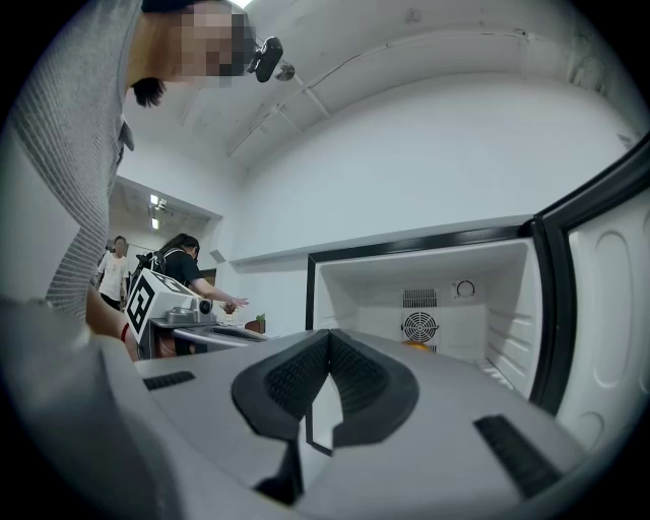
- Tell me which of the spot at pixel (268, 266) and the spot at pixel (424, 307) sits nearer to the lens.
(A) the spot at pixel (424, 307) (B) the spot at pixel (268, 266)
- (A) the spot at pixel (424, 307)
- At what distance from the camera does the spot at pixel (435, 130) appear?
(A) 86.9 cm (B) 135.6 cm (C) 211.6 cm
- (A) 86.9 cm
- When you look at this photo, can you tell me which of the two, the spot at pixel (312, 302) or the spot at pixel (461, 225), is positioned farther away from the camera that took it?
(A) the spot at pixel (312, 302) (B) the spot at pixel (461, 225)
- (B) the spot at pixel (461, 225)
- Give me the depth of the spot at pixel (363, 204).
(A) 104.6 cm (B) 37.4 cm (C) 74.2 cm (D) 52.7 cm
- (A) 104.6 cm
